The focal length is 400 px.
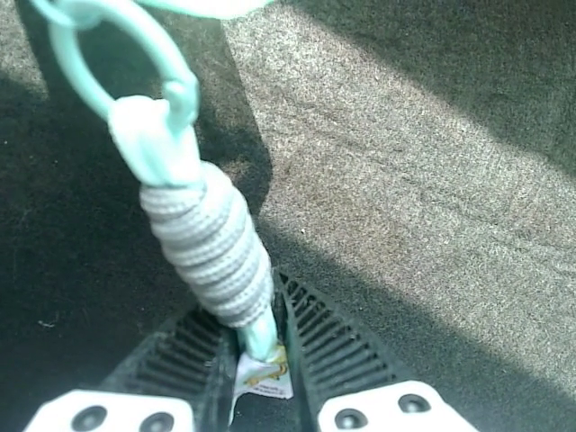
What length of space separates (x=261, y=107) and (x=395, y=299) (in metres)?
0.099

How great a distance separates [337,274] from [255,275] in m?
0.077

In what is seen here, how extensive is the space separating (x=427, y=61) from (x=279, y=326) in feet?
0.425

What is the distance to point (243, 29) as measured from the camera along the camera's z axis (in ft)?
0.530

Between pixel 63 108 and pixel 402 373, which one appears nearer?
pixel 402 373

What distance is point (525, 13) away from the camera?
0.590 feet

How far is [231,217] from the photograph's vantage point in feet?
0.307

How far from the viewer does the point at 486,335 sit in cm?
18.2

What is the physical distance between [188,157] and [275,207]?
0.083m

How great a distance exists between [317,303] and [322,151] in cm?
7.8

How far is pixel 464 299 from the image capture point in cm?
18.1

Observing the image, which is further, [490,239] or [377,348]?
[490,239]

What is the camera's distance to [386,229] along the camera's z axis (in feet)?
0.573

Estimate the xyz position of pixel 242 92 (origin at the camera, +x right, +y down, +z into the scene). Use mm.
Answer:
(-23, -50, 163)

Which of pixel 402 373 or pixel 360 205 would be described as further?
pixel 360 205

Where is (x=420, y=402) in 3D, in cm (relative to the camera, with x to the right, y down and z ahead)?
(2.3, 3.6, 7.8)

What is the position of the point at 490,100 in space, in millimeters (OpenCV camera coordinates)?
(84, -51, 180)

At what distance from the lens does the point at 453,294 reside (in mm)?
180

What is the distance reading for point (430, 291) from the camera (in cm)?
17.9

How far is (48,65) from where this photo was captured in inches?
6.13

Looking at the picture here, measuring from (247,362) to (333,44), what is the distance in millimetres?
127
